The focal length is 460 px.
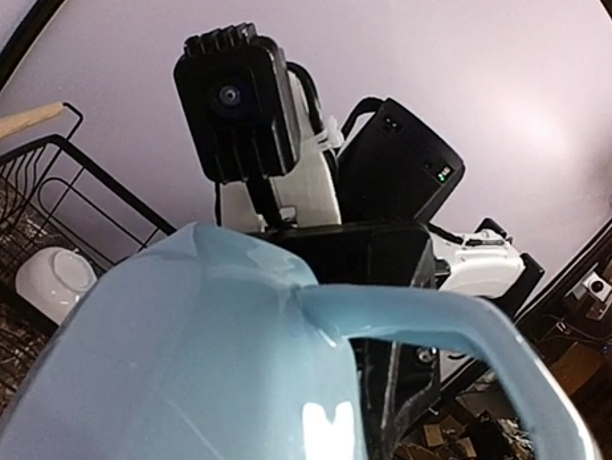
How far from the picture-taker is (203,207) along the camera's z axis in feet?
2.361

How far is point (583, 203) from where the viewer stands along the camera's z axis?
2.403ft

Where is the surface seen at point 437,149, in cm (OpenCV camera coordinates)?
(6.9, -4.3, 23.0)

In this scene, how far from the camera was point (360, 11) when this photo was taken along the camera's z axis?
63.9 centimetres

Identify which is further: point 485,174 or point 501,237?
point 485,174

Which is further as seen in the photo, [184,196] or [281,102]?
[184,196]

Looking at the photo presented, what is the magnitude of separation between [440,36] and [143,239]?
570mm

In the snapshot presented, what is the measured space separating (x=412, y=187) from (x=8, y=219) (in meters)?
0.583

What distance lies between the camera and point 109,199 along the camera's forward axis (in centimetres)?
68.7

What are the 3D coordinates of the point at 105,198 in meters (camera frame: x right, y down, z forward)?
(-0.324, -0.054, 0.686)

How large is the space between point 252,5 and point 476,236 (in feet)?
1.545

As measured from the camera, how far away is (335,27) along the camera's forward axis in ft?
2.120

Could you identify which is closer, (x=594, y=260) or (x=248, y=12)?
(x=248, y=12)

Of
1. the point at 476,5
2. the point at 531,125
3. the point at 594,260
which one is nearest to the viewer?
the point at 476,5

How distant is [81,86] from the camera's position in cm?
65.8

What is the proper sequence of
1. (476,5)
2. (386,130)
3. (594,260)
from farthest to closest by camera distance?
(594,260)
(476,5)
(386,130)

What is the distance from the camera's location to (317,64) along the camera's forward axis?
66.3 centimetres

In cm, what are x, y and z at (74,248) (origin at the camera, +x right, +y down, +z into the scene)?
(-36.3, 2.5, 65.3)

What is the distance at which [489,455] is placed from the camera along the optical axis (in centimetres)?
296.7

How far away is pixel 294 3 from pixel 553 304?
711 mm

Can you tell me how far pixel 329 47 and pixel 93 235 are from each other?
1.569 feet

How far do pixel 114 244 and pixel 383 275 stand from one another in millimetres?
649

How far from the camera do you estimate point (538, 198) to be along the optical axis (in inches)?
28.73
